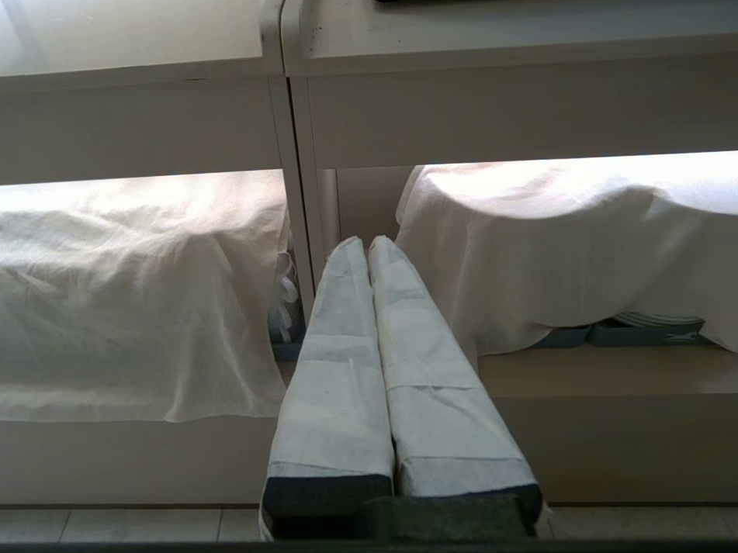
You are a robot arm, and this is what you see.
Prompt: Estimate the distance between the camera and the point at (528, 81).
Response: It's roughly 43.8 centimetres from the lens.

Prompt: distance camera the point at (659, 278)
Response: Around 73.2 centimetres.

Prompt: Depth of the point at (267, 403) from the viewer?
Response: 74.8 centimetres from the camera.

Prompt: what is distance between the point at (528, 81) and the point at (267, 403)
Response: About 54.8 centimetres apart.

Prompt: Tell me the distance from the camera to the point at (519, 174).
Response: The depth is 72.0 centimetres.

